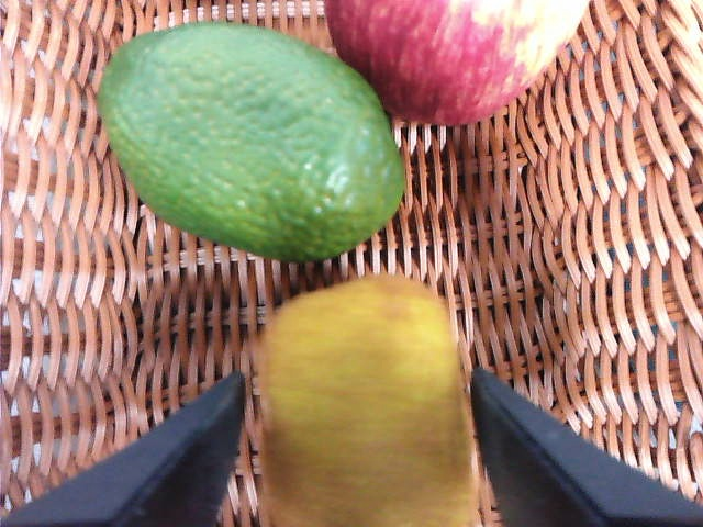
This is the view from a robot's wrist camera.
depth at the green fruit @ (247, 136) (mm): 116
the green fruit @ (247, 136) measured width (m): 0.055
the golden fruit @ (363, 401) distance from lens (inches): 4.3
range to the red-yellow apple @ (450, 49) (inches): 4.7
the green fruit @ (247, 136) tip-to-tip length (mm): 82
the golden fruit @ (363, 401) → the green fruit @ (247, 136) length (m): 0.066
